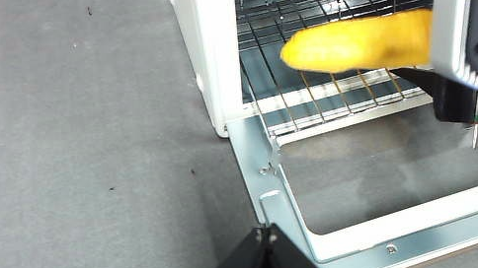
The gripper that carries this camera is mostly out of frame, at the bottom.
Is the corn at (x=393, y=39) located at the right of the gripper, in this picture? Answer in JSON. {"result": true}
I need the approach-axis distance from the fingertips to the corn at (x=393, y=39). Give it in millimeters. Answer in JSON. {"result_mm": 164}
